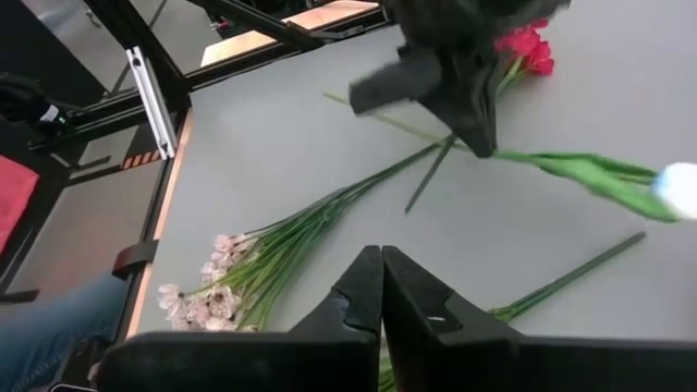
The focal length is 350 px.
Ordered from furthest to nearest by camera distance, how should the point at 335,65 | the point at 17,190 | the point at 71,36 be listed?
the point at 71,36 > the point at 17,190 > the point at 335,65

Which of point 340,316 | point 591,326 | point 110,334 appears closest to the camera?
point 340,316

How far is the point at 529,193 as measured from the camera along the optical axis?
0.30 m

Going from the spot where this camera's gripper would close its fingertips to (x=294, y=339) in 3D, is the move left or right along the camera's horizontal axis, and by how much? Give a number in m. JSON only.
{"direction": "left", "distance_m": 0.016}

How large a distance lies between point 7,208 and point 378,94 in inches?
91.36

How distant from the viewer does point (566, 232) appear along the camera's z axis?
27.0cm

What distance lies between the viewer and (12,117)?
0.52m

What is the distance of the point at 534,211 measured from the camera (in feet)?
0.94

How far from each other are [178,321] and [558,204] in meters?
0.33

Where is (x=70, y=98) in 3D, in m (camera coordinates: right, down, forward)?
(-1.854, -0.656, 2.307)

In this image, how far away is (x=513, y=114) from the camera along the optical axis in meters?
0.35

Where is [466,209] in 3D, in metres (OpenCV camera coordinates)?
(0.101, 0.010, 0.305)

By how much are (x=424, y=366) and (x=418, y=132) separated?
32.7 cm

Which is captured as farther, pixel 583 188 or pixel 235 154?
pixel 235 154

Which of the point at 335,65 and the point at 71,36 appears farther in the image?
the point at 71,36

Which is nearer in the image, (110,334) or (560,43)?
(110,334)

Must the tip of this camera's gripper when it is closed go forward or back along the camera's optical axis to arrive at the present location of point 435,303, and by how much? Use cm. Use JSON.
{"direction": "back", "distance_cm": 4.0}

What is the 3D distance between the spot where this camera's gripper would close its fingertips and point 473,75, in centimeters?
17.5

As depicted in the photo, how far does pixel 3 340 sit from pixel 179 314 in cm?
56.2

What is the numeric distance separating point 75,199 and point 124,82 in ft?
4.00

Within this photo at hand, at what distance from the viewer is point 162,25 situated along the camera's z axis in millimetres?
3177

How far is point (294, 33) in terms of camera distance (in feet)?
1.61

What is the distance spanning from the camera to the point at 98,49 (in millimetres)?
3249

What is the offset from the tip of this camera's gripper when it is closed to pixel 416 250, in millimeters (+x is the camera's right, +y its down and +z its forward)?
(45, 26, 186)

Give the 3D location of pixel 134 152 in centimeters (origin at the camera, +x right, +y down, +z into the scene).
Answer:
(-126.4, -26.2, 204.8)

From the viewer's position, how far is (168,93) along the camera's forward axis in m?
0.51

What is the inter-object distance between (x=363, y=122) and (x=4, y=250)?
2.14 metres
